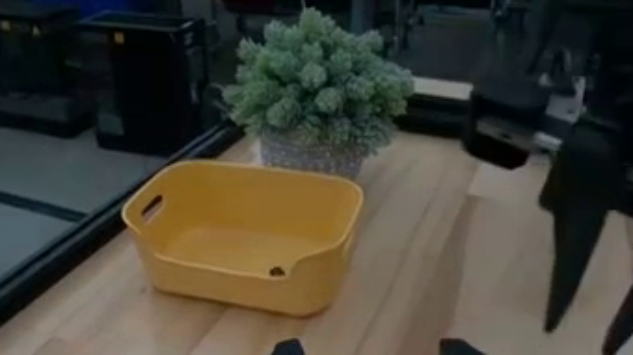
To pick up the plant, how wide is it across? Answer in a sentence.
The plant measures 14.1 cm across.
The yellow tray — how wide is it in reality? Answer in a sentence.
The physical width of the yellow tray comes out to 15.5 cm.
